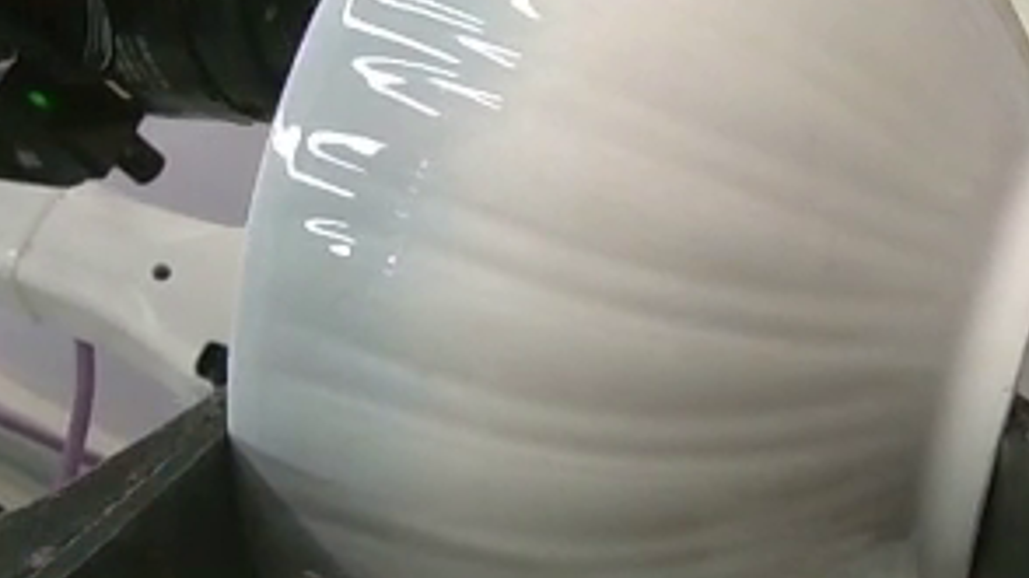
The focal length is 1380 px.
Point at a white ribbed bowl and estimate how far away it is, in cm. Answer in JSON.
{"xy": [666, 232], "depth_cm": 11.7}
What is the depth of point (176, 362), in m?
0.492
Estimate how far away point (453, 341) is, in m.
0.116
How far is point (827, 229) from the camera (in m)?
0.121
